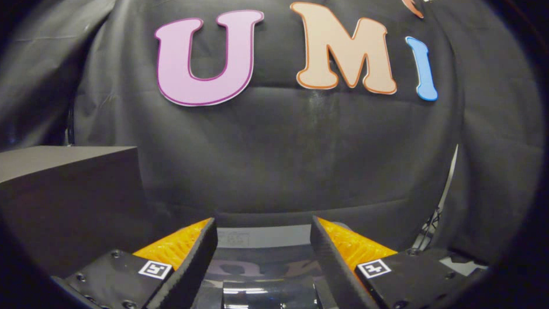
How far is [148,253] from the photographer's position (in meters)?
0.075

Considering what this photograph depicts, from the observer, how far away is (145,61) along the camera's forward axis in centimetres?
36.6

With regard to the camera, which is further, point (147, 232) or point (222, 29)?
point (222, 29)

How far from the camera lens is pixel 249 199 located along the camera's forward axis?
46.6cm

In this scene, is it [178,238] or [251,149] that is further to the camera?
[251,149]

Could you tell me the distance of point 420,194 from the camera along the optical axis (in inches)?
21.50

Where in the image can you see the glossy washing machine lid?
(265, 294)

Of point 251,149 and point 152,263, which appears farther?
point 251,149

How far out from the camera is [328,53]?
408 mm

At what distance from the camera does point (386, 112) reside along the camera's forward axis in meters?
0.468

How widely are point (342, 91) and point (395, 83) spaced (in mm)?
201

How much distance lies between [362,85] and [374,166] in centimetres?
25.8

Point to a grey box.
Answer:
(66,191)

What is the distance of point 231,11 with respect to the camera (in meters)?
0.362

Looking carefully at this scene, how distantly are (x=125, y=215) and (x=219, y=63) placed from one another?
41.0 centimetres

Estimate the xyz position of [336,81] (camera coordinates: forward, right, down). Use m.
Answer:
(0.426, 0.156, -0.207)

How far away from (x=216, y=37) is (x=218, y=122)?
0.839 ft

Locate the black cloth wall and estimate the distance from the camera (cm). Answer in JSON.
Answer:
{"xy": [288, 150], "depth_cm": 45.4}

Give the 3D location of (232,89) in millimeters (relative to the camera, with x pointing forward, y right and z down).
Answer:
(410, -96, -170)

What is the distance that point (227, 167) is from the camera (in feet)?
1.464
